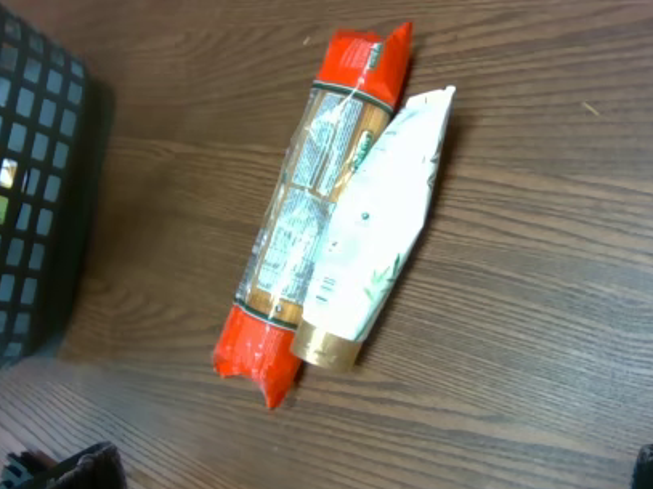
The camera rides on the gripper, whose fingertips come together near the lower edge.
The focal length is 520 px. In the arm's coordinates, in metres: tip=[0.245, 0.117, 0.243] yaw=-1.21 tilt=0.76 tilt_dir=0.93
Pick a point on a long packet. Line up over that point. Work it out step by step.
Long packet: at (356, 85)
Going straight down, the gripper lands at: (566, 409)
Offset right in the picture ≈ -0.129 m
Offset up in the picture ≈ 0.233 m
Picture right, in the arm's axes = (cos(yaw), sin(yaw)) = (cos(-1.21), sin(-1.21)) = (0.353, -0.936)
Picture up, in the arm's axes = (-sin(yaw), cos(yaw)) = (0.936, 0.353)
Move = offset right × picture right + offset up × picture up = -0.129 × (0.353, -0.936) + 0.233 × (0.936, 0.353) = (0.173, 0.203) m
Goal = tip + move = (0.245, 0.117) + (0.173, 0.203) = (0.418, 0.320) m
Length of the move = √(0.173² + 0.203²) = 0.267 m
Lined up to begin with (within 0.02 m)? 0.267 ≥ 0.02, so no
